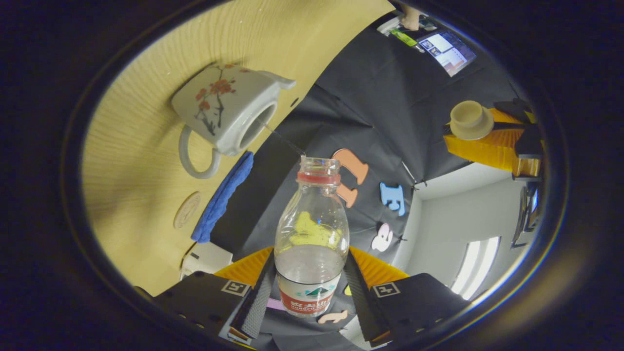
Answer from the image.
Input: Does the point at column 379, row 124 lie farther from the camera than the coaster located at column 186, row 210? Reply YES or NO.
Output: YES.
